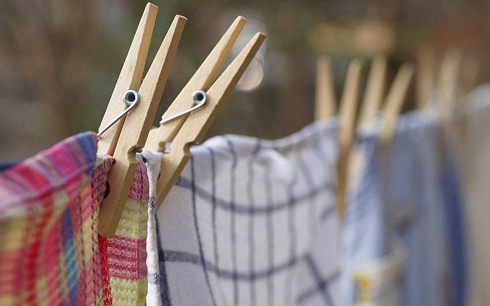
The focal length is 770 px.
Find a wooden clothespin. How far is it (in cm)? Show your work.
Location: (137, 116)
Edge pixels: (101, 234), (157, 9)
Size in the image = sqrt((157 - 101)^2 + (234 - 9)^2) = 232 px
Real size: about 6.6 cm
Distance from the camera = focal length * real size / size in the image = 770 * 6.6 / 232 = 21.9 cm
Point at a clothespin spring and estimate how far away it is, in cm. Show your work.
Location: (128, 101)
Edge pixels: (98, 138), (137, 91)
Size in the image = sqrt((137 - 98)^2 + (138 - 91)^2) = 61 px
Real size: about 1.8 cm
Distance from the camera = focal length * real size / size in the image = 770 * 1.8 / 61 = 22.7 cm
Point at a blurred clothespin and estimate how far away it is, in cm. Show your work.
Location: (343, 114)
Edge pixels: (327, 58), (343, 213)
Size in the image = sqrt((343 - 327)^2 + (213 - 58)^2) = 156 px
Real size: about 8.3 cm
Distance from the camera = focal length * real size / size in the image = 770 * 8.3 / 156 = 41.0 cm
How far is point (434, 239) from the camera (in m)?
0.48
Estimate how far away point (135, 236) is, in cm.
22.3
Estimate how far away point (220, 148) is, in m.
0.28
